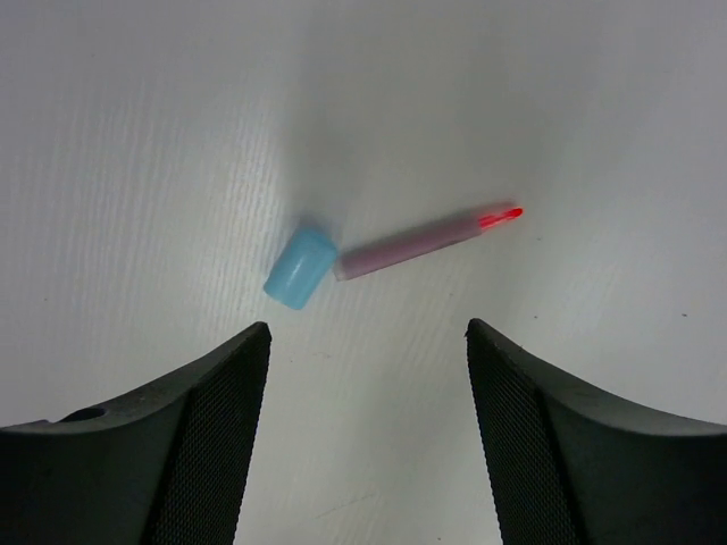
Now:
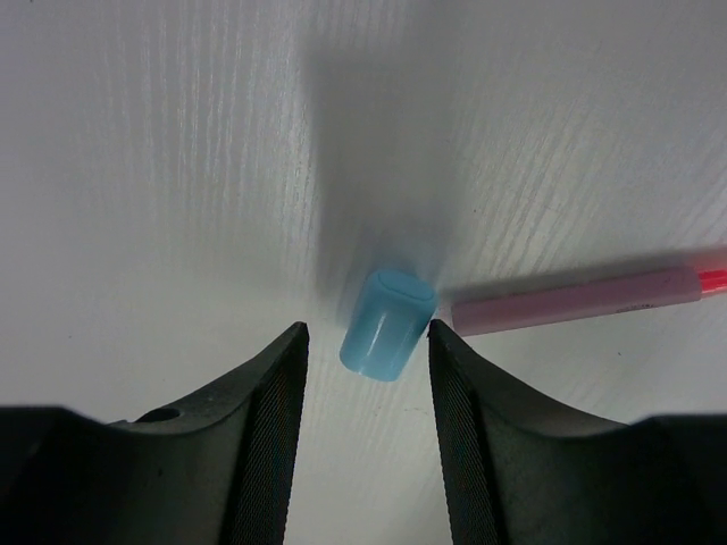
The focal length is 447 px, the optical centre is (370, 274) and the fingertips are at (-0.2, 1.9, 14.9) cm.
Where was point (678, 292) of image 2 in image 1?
[469, 229]
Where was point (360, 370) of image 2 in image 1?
[280, 300]
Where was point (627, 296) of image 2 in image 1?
[442, 236]
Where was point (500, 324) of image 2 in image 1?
[370, 265]
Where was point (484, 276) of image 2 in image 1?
[364, 230]
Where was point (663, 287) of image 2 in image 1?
[461, 227]
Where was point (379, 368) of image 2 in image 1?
[294, 295]
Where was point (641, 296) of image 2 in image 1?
[449, 235]
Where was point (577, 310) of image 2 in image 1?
[418, 247]
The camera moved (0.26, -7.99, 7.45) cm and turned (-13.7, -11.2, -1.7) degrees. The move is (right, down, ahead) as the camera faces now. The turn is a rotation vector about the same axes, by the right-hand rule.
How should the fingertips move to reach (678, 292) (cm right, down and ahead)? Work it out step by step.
In image 1: (469, 229)
Lens distortion: small
Corrected for the turn = (469, 229) rotated by (13.7, 11.2, 1.7) degrees = (578, 113)
Shift in y = 113 - 292 = -179 px
Pixels from centre = 113 - 274 = -161 px
Depth = (focal length * move down - pixels from centre * move ahead) / shift = (447 * (-7.99) - (-161) * 7.45) / (-179) = (-3571.53 - (-1199.45)) / (-179) = -2372.08 / (-179) = 13.3 cm
Right of the camera ≈ 9.4 cm
Down from the camera ≈ 0.5 cm
From the fingertips = (right, down, depth) - fingertips = (9.4, 0.5, 13.3) - (-0.2, 1.9, 14.9) = (9.6, -1.4, -1.6) cm
Between the fingers? no
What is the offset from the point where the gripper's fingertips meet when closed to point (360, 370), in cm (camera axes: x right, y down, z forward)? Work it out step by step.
In image 1: (280, 300)
Lens distortion: small
Corrected for the turn = (280, 300) rotated by (13.7, 11.2, 1.7) degrees = (369, 191)
Shift in y = 191 - 370 = -179 px
Pixels from centre = 191 - 274 = -83 px
Depth = (focal length * move down - pixels from centre * move ahead) / shift = (447 * (-7.99) - (-83) * 7.45) / (-179) = (-3571.53 - (-618.35)) / (-179) = -2953.18 / (-179) = 16.5 cm
Right of the camera = (x - centre x) * depth / focal length = (360 - 370) * 16.5 / 447 = -0.4 cm
Down from the camera = (y - centre y) * depth / focal length = (370 - 274) * 16.5 / 447 = 3.5 cm
From the fingertips = (right, down, depth) - fingertips = (-0.4, 3.5, 16.5) - (-0.2, 1.9, 14.9) = (-0.2, 1.6, 1.6) cm
Between the fingers? no
